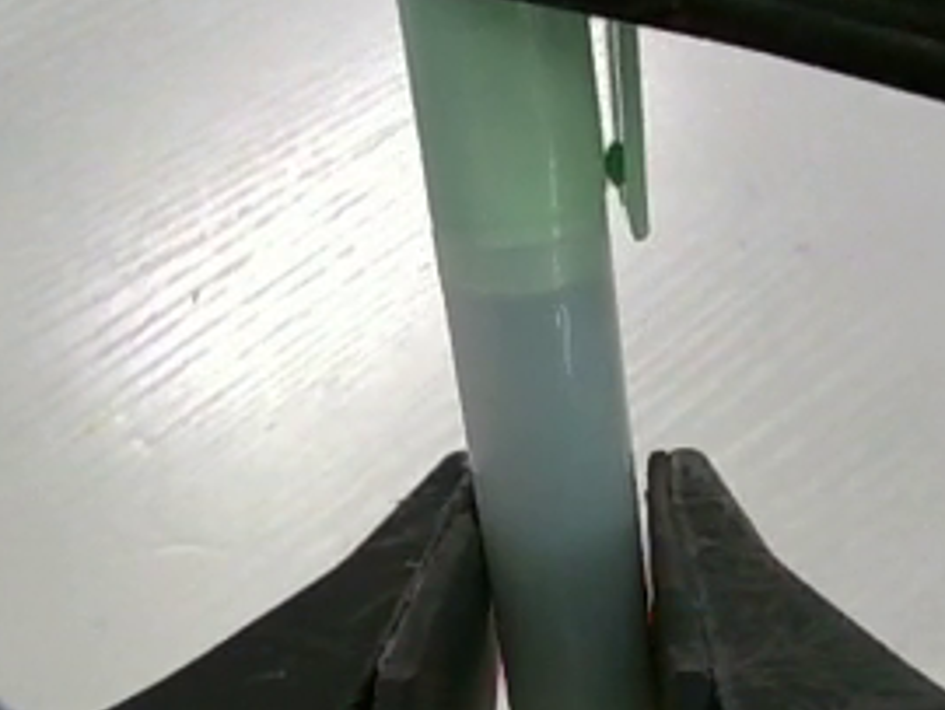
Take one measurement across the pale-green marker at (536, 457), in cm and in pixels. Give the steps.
Physical span ≈ 1.3 cm
Edges: (474, 466), (630, 446)
Span in pixels = √((630 − 474)² + (466 − 446)²) = 157 px
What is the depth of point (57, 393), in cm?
29.8
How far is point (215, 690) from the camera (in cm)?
7.9
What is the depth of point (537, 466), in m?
0.113
